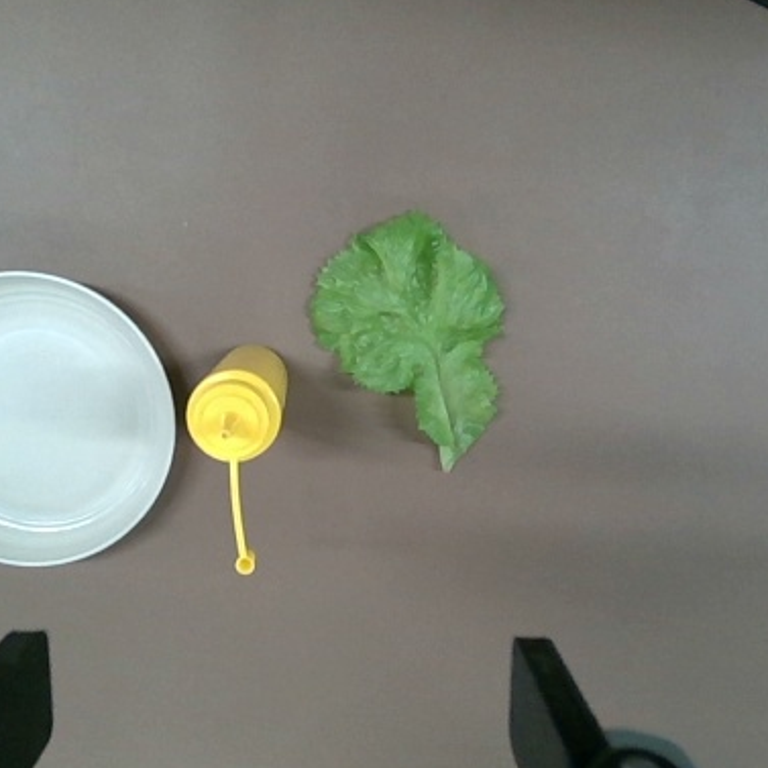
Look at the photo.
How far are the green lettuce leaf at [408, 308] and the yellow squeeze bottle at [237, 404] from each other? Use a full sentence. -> distance from the green lettuce leaf at [408, 308] to the yellow squeeze bottle at [237, 404] is roughly 17 cm
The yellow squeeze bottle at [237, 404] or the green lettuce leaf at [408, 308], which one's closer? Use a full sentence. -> Checking the green lettuce leaf at [408, 308] against the yellow squeeze bottle at [237, 404], the one with less depth is the yellow squeeze bottle.
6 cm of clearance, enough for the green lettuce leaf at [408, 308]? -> no
